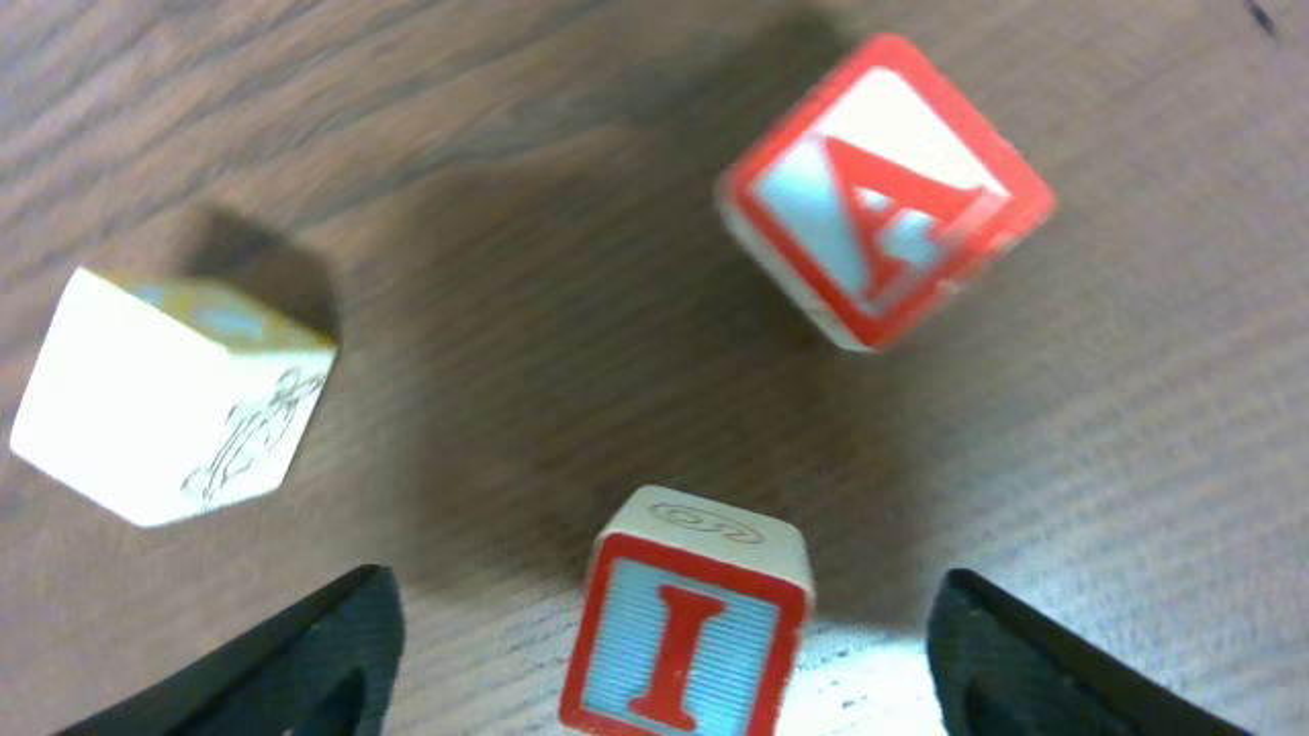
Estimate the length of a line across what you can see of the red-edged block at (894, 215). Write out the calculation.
Physical size ≈ 3.0 cm
Opposite edges: (793, 108), (959, 283)
Size in pixels = sqrt((959 - 793)^2 + (283 - 108)^2) = 241 px
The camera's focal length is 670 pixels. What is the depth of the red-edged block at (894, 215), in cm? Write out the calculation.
Depth = focal length * physical size / size in pixels = 670 * 3.0 / 241 = 8.3 cm
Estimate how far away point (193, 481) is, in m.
0.105
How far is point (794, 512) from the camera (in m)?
0.116
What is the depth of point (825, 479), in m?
0.115
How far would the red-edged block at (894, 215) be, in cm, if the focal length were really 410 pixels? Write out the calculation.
Depth = focal length * physical size / size in pixels = 410 * 3.0 / 241 = 5.1 cm
